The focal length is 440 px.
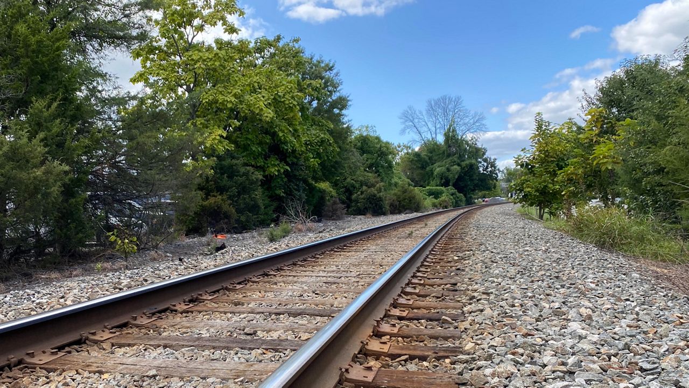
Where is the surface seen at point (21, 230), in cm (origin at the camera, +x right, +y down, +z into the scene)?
(-436, 49, 588)

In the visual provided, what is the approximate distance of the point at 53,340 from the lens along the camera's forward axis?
3.06 m

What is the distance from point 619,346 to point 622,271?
3.40 meters

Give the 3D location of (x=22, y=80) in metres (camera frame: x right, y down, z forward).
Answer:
(-4.69, -1.66, 6.37)

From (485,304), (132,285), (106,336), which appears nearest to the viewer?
(106,336)

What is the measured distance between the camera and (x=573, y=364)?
2.53m

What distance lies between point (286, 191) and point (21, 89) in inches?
421

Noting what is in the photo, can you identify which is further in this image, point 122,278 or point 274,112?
point 274,112

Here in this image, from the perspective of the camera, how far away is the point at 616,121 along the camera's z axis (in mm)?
14164

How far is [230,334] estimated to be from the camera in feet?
10.7

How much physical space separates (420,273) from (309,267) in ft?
5.28

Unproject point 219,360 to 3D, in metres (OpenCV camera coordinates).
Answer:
(-0.78, 1.04, 2.74)

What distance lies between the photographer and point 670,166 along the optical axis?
8.17 m

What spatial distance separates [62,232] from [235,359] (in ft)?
17.0

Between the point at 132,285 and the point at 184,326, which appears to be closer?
the point at 184,326

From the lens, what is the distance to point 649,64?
1272 centimetres

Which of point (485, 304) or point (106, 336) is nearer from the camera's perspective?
point (106, 336)

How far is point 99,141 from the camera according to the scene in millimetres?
7203

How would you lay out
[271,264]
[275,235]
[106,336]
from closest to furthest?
1. [106,336]
2. [271,264]
3. [275,235]

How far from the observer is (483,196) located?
73750 mm

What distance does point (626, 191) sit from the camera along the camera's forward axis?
1071 cm

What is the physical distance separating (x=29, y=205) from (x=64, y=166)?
652 mm

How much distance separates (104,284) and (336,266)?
2.97m
